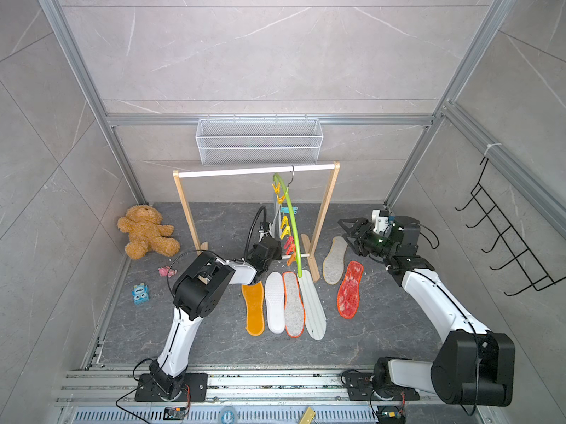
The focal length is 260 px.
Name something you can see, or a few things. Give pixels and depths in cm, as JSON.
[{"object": "red orange-edged insole", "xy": [349, 291], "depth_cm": 94.6}, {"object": "white foam insole", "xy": [276, 305], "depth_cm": 90.8}, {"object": "brown teddy bear", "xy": [144, 228], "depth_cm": 102.1}, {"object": "white wire mesh basket", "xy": [303, 145], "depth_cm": 89.6}]
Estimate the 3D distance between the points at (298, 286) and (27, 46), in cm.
103.4
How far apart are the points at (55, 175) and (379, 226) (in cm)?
94.2
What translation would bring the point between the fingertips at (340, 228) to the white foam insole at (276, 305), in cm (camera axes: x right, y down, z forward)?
-20.2, 27.3, 8.0
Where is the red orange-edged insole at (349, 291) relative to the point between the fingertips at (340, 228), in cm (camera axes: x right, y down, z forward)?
7.0, 23.5, 11.8
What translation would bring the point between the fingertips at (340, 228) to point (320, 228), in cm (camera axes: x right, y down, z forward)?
-5.2, 0.3, 5.1
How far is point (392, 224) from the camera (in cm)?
66.3
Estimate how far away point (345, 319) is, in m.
0.889
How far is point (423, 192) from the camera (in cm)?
103.7
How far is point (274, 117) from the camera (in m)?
0.912
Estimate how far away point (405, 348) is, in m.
0.823
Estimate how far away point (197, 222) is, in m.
1.155
